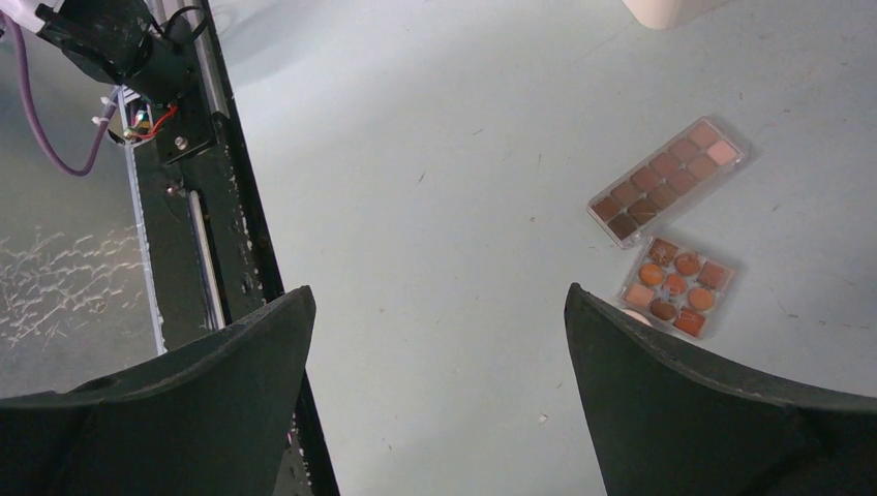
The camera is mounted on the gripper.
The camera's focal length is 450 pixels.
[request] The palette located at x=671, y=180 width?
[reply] About 2.1 inches.
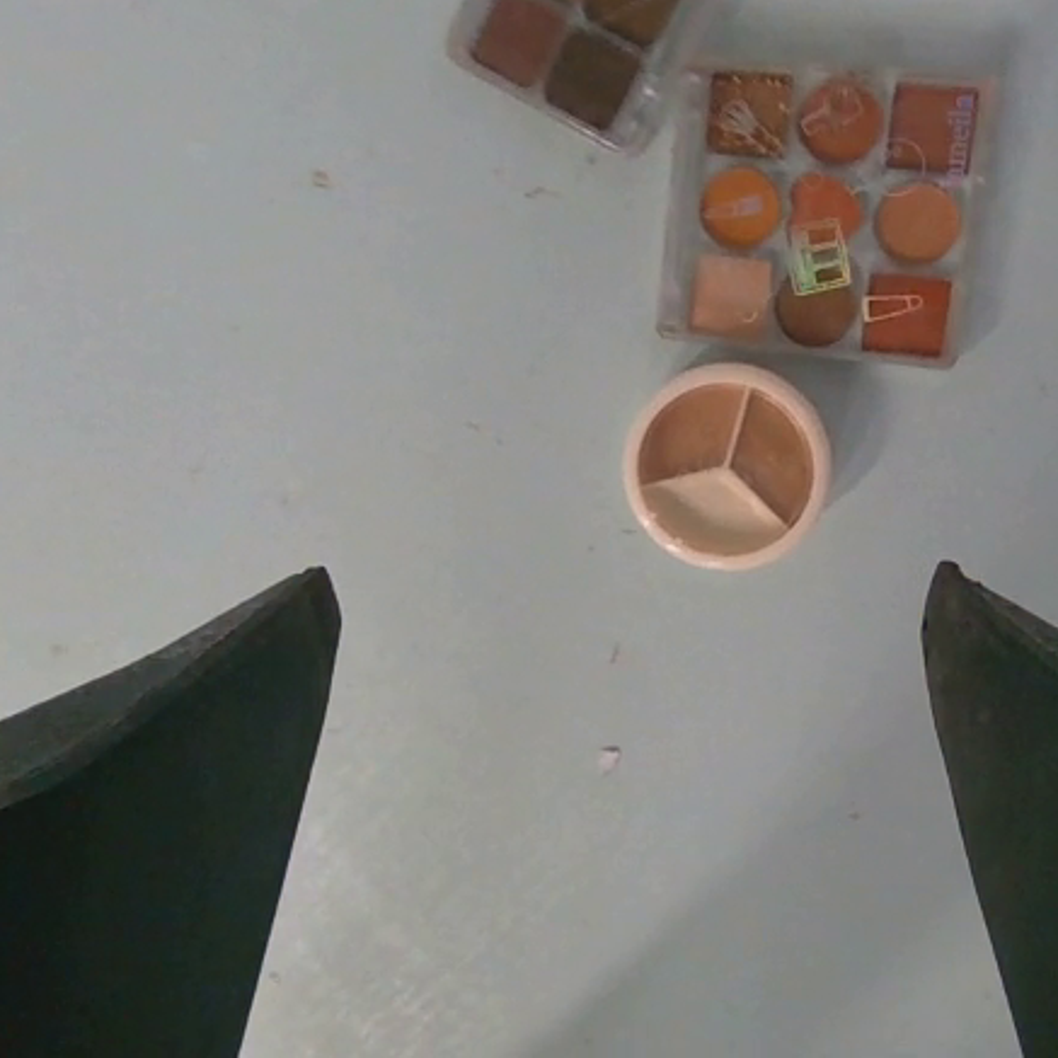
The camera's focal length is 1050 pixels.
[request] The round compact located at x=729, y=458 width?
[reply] About 1.9 inches.
